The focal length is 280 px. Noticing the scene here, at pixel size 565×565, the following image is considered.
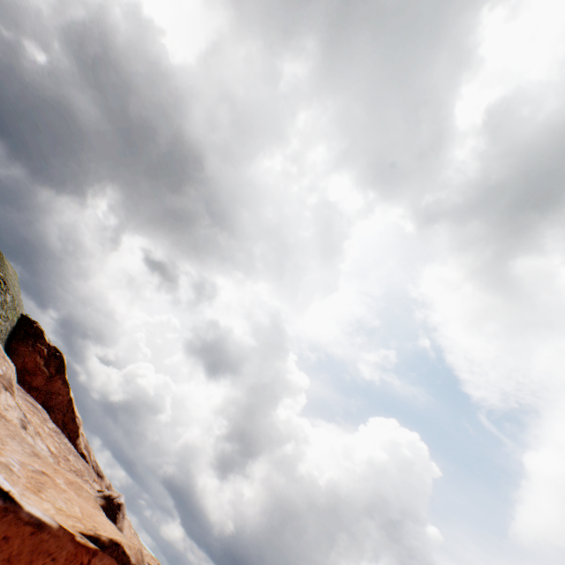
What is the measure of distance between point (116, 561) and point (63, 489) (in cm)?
387

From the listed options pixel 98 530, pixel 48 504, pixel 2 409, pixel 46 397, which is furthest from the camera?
pixel 46 397

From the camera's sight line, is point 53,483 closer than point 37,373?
Yes

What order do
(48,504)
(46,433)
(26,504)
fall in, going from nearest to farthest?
1. (26,504)
2. (48,504)
3. (46,433)

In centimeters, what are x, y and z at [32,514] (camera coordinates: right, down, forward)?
(-750, 695, 847)

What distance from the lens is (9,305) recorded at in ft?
145

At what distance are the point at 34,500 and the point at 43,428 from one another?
93.7 ft

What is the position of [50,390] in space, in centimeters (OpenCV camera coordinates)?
(-3704, 1729, 4516)

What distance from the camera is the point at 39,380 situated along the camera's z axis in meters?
44.7

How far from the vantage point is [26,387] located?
142 ft

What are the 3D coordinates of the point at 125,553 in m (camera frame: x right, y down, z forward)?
(-6.05, 10.45, 10.91)

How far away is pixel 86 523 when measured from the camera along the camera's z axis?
1053cm

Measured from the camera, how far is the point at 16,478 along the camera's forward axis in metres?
10.0

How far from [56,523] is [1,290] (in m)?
48.7

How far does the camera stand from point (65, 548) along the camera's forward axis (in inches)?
356

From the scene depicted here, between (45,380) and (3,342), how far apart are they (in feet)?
27.3

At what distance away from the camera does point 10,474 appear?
9.91 m

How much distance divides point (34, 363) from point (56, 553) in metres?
49.4

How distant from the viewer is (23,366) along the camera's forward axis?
4422 centimetres

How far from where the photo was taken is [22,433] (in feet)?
50.1

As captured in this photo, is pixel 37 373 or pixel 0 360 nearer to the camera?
pixel 0 360

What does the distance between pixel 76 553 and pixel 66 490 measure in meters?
4.06

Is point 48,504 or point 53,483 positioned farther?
point 53,483
